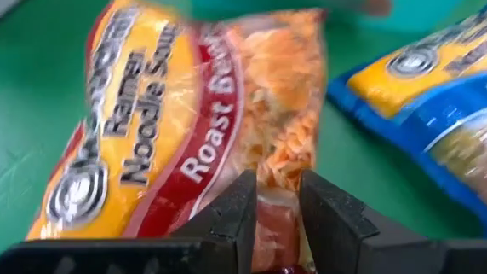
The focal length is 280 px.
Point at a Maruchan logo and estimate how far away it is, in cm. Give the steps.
Location: (77, 195)
Edges: (63, 226), (94, 164)
Size in the image = sqrt((94 - 63)^2 + (226 - 164)^2) = 69 px
Real size ≈ 2.1 cm
Depth = focal length * real size / size in the image = 280 * 2.1 / 69 = 8.5 cm
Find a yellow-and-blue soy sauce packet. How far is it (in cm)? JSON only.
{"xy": [435, 96], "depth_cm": 12.4}
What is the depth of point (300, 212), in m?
0.11
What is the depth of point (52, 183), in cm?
9.8
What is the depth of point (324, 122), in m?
0.15
